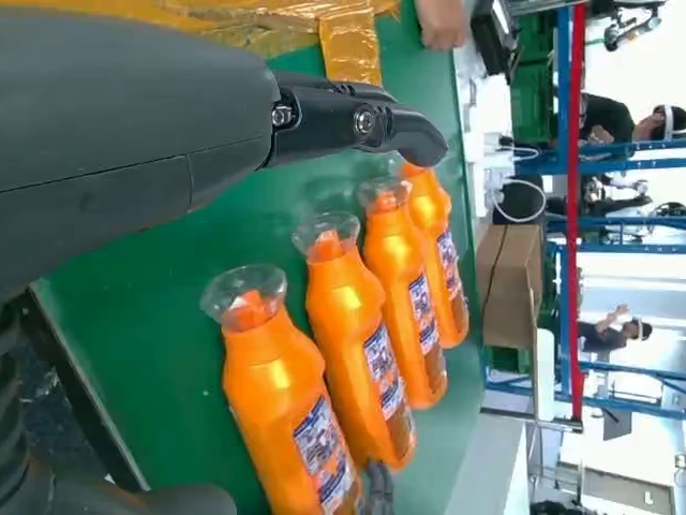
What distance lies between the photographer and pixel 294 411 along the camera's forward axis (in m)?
0.351

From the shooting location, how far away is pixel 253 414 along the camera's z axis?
0.346 m

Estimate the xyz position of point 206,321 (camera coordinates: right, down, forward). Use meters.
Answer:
(-0.107, 0.050, 0.355)

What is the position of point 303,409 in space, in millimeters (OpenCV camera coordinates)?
(-31, 119, 358)

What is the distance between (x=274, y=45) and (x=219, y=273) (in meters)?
0.212

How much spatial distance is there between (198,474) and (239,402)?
2.66 inches

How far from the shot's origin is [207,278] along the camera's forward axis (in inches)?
13.97

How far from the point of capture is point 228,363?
0.351 m

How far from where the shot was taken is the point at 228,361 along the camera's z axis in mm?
351

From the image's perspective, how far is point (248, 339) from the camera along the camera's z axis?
0.343 metres

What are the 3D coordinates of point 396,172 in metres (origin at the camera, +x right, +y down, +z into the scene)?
(0.070, -0.114, 0.617)

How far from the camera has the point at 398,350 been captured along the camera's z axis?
568 mm

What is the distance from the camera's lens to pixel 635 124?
283.8cm

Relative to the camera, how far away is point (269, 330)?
1.144 feet
